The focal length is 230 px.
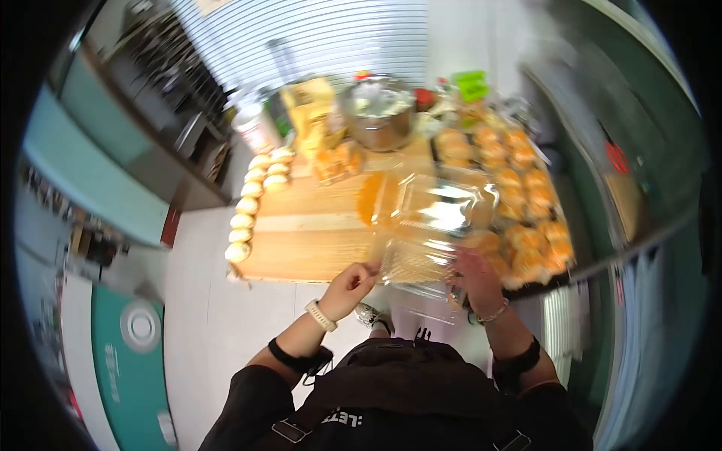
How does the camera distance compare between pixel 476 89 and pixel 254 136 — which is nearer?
pixel 476 89

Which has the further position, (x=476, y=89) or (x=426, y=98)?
(x=426, y=98)

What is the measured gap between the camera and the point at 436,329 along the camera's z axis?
3.899 ft

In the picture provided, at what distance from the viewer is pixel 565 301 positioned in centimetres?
71.1

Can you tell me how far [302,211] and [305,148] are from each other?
22.2cm

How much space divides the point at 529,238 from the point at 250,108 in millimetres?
1024

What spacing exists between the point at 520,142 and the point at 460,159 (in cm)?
25.2

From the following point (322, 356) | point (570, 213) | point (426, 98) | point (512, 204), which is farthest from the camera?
point (570, 213)

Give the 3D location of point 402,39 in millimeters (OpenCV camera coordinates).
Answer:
(123, -615, 589)

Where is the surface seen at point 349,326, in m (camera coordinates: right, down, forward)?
(-0.097, 0.598, 1.233)

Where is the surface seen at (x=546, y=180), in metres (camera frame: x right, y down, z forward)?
(0.599, -0.141, 0.587)

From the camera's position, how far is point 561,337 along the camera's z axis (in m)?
0.653

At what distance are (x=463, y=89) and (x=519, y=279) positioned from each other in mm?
621

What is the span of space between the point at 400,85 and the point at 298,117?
35.5 centimetres

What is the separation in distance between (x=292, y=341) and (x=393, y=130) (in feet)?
1.937

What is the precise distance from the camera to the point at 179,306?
1316mm

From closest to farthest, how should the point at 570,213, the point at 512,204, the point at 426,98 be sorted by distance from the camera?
the point at 512,204
the point at 426,98
the point at 570,213

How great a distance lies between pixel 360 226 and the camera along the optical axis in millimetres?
705

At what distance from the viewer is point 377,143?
72.5cm

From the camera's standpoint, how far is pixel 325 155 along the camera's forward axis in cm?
71.8

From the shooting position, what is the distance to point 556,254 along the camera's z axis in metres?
0.473

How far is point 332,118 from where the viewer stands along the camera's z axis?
2.195 ft

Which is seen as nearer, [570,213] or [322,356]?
[322,356]
